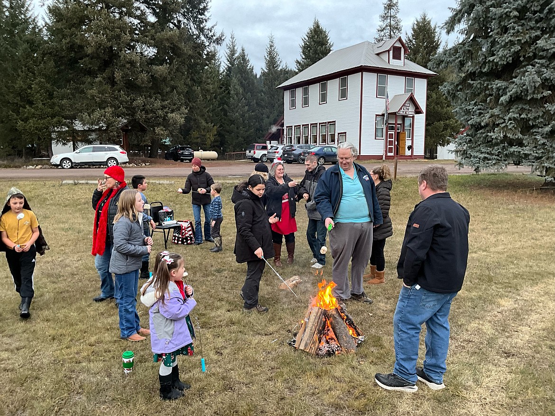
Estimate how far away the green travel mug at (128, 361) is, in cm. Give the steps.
Edges: (126, 350), (126, 374)
Real span: about 22.2 cm
Span in pixels = 374 - 350 = 24 px
Focal length: about 410 px
Distance = focal length * real span / span in pixels = 410 * 22.2 / 24 = 379.2 cm
